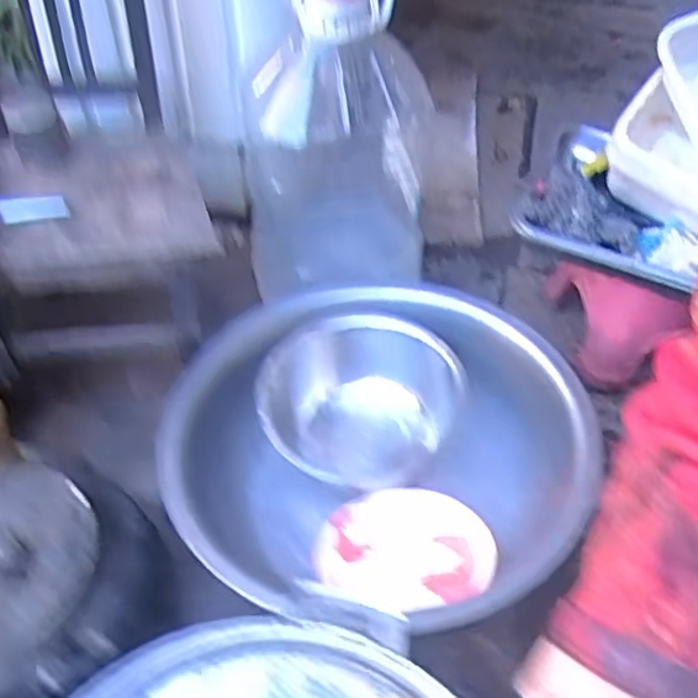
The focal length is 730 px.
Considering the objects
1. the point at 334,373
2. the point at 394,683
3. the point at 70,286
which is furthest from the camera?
the point at 334,373

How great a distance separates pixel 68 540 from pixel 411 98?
2.353 feet

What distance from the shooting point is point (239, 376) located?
3.040 ft

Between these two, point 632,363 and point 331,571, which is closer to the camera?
point 331,571

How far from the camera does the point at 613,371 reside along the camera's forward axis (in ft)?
3.32

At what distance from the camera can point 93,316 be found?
902 millimetres

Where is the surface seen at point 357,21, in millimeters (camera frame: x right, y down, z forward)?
(9, -380, 848)

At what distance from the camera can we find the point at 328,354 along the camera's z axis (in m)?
1.04

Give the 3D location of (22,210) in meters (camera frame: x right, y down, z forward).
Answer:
(-0.388, -0.165, 0.869)

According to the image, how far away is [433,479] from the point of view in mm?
915

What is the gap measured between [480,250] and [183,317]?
58.0 cm

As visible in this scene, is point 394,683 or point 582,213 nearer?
point 394,683

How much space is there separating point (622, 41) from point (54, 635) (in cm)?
184.0

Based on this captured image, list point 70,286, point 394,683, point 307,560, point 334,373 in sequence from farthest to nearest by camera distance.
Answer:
point 334,373, point 307,560, point 70,286, point 394,683

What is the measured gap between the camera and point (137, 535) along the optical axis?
0.78 meters

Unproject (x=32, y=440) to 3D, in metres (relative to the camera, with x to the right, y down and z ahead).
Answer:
(-0.421, 0.122, 0.972)

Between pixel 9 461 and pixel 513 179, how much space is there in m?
1.04

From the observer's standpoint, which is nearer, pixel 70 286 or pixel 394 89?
pixel 70 286

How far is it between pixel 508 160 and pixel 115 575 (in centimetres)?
112.7

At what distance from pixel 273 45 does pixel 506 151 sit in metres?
0.57

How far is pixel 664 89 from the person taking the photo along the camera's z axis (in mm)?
951

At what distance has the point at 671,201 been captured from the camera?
937mm

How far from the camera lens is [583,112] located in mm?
1674
